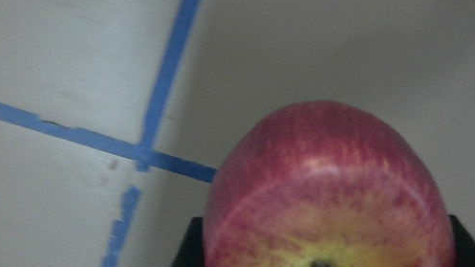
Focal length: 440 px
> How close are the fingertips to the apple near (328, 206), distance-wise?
Something like 1.2 in.
